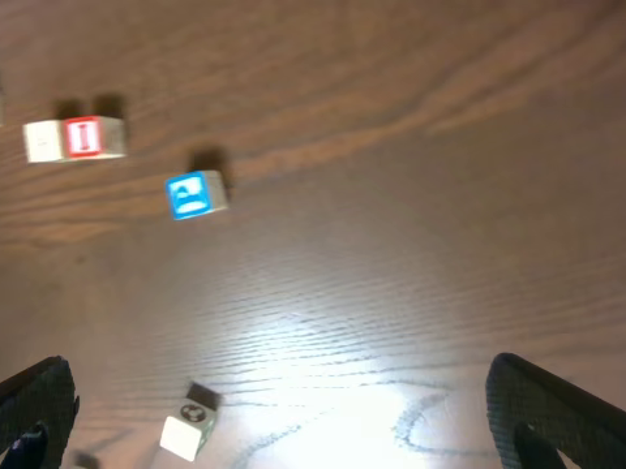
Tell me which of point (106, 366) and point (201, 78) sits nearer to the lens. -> Point (201, 78).
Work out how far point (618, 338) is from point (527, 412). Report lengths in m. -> 0.254 m.
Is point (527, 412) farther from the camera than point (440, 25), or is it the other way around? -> Point (440, 25).
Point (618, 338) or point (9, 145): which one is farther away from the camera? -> Point (9, 145).
